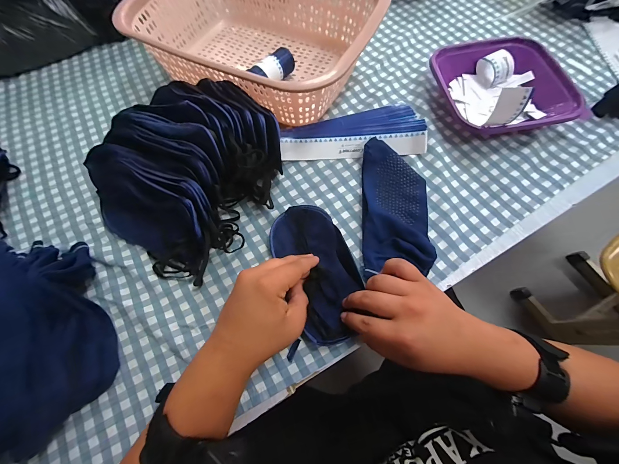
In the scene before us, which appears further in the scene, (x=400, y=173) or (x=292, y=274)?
(x=400, y=173)

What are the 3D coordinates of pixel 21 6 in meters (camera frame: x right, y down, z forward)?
(-0.495, -0.389, 0.453)

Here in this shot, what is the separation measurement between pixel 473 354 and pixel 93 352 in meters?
0.400

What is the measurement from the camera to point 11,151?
441mm

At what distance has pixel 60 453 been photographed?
27.9cm

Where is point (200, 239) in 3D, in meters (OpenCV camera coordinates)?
(-0.130, 0.009, 0.315)

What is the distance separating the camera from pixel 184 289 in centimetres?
33.7

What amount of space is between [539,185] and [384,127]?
23.2 cm

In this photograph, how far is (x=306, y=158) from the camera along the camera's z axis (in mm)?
403

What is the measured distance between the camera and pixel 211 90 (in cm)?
37.0

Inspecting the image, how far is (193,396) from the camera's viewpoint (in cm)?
22.5

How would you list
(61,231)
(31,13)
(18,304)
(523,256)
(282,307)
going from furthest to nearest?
(523,256), (31,13), (61,231), (18,304), (282,307)

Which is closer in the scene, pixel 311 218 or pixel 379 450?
pixel 311 218

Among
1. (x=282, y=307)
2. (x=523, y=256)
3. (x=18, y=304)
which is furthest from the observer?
(x=523, y=256)

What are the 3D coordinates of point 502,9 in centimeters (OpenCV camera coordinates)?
(38.5, -44.4, 52.6)

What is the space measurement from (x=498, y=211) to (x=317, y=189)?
0.249 metres

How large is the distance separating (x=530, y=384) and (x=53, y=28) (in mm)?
890

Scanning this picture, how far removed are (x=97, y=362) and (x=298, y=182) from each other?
32.4 centimetres

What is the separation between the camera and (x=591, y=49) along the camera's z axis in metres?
0.469

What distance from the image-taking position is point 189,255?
0.340m

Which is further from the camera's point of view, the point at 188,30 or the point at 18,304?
the point at 188,30

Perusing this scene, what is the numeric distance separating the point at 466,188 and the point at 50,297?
0.529 meters

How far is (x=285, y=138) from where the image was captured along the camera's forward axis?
39.4cm
